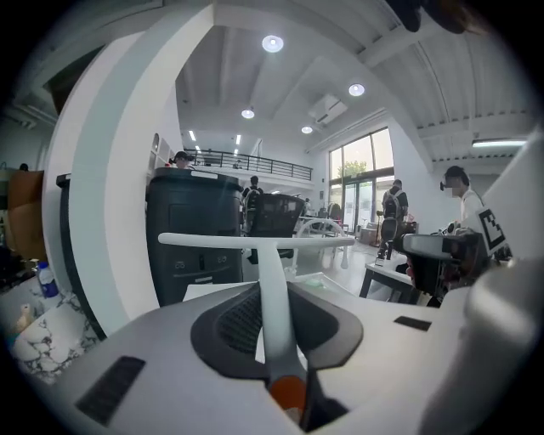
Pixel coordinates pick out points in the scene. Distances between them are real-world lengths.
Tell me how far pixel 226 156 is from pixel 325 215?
512.3 cm

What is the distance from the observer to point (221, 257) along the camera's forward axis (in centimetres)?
70.7

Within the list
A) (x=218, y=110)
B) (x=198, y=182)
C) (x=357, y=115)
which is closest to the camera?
(x=198, y=182)

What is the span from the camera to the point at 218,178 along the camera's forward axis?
608mm

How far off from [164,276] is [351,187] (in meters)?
6.188

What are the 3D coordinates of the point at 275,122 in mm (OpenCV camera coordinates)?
(254, -4659, 5367)

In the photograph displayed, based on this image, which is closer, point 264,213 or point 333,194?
point 264,213

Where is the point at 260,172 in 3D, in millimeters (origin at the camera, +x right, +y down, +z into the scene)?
(-473, -2165, 5831)

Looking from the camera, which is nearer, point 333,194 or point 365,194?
point 365,194

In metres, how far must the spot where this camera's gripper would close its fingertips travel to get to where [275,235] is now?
1.099

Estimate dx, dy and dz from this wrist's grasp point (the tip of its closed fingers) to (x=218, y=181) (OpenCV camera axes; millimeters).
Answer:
(-276, -248, 515)

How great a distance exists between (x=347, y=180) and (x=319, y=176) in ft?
4.954

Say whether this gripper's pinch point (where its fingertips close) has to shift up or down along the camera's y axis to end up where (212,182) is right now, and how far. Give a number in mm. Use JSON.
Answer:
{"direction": "up", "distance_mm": 241}

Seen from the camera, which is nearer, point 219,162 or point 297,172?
point 219,162

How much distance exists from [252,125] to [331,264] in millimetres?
6326

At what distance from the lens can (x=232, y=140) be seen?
18.016ft

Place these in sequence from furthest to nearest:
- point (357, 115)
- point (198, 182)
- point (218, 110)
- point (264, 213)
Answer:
point (218, 110) → point (357, 115) → point (264, 213) → point (198, 182)

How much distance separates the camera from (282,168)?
6.268 meters

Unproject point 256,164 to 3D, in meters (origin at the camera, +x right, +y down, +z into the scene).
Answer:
(-0.695, -2.650, 5.940)

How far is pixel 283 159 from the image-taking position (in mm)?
6236

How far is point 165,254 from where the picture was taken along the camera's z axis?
521 millimetres

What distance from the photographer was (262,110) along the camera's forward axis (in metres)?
4.674

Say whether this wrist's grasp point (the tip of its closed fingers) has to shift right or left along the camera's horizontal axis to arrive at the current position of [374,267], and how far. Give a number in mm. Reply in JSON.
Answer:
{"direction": "right", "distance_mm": 800}

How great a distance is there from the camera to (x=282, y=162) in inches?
241.63

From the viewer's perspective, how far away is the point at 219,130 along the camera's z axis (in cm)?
491.7

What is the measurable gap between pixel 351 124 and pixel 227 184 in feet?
19.178

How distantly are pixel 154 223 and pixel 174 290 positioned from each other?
0.369 m
